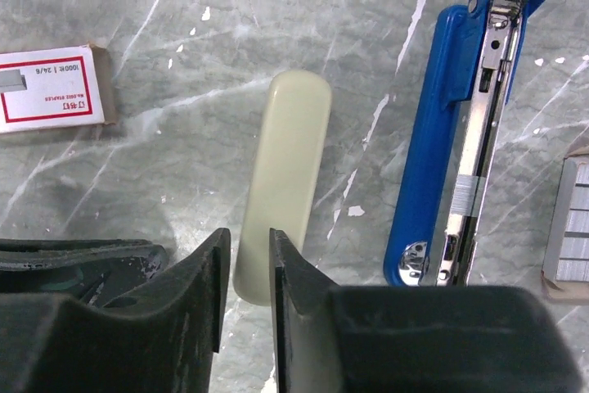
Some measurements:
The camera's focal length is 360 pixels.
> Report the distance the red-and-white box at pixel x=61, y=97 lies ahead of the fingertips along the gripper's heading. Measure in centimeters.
6.2
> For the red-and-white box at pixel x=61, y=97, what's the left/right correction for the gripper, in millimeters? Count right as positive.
-91
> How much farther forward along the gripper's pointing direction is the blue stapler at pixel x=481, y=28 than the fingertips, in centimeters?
7.3
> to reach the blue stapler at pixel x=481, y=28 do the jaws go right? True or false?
true
